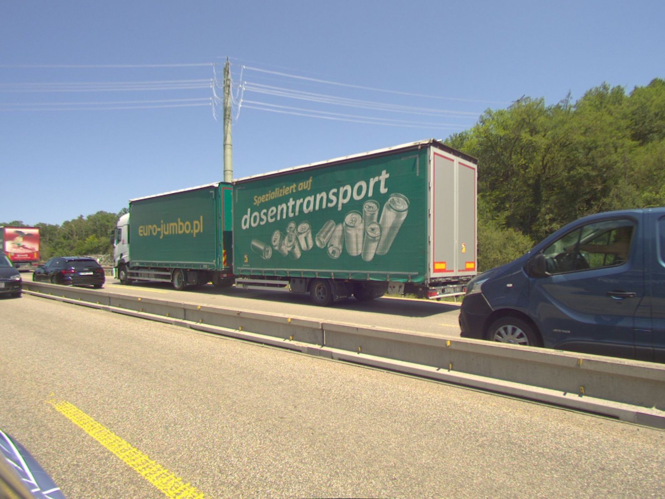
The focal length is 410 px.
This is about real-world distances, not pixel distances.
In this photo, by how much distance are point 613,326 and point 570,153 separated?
171 feet

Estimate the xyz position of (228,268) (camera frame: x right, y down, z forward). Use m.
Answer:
(-3.63, 0.64, 14.69)

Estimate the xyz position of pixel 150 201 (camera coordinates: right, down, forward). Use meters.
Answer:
(-8.09, -2.06, 18.72)

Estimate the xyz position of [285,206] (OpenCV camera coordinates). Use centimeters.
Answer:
(-142, -127, 1263)

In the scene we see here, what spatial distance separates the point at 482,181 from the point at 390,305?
4604mm

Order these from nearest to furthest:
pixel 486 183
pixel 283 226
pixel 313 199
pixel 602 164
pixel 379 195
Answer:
pixel 486 183
pixel 379 195
pixel 313 199
pixel 283 226
pixel 602 164

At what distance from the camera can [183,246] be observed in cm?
1678

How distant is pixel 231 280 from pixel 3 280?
27.5 feet

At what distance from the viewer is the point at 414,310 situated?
11.0m

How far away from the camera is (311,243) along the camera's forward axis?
38.9 ft

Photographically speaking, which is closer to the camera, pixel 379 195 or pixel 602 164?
pixel 379 195

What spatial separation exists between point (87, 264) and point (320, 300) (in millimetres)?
10273

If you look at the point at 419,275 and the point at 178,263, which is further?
the point at 178,263

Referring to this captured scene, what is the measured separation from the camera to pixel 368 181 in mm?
10469

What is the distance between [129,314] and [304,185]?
560 centimetres

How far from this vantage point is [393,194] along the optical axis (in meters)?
9.98

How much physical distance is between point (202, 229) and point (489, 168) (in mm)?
10720

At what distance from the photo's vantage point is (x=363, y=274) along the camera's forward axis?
1049 centimetres

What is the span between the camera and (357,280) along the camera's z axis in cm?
1070

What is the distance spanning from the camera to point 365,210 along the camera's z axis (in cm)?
1049

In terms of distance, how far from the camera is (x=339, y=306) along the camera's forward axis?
1227 centimetres

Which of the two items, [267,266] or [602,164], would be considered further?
[602,164]

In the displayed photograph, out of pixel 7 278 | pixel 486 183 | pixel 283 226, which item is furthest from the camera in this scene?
pixel 7 278
